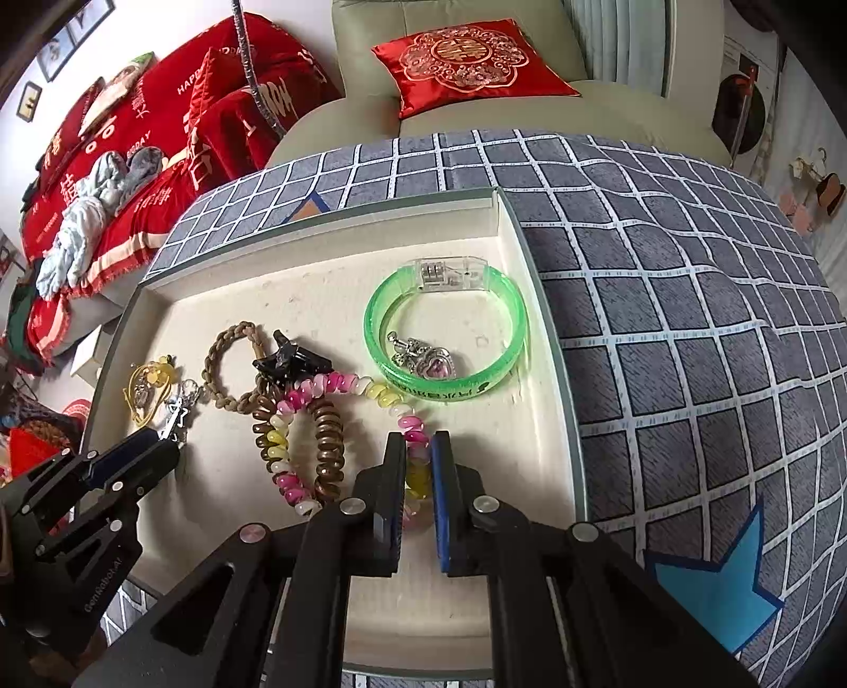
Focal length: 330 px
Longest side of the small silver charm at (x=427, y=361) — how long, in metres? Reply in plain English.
I'd say 0.028 m.
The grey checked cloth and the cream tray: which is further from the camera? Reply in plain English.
the cream tray
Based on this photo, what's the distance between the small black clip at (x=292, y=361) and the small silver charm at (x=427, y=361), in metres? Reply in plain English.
Around 0.061 m, point to point.
